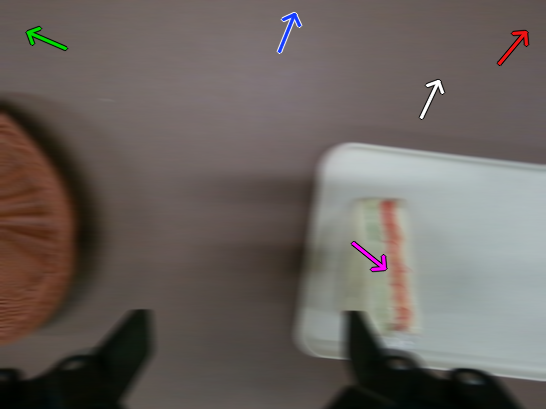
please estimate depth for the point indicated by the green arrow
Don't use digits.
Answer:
thirty-four centimetres
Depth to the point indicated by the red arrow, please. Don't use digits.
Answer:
thirty-three centimetres
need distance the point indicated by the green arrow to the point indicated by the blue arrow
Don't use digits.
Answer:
twenty-eight centimetres
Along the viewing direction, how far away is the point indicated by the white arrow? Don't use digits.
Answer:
thirty-four centimetres
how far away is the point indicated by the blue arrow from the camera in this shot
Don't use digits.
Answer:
thirty-three centimetres
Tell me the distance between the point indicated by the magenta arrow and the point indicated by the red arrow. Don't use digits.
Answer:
twenty-eight centimetres
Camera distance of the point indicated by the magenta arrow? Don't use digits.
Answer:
thirty-three centimetres
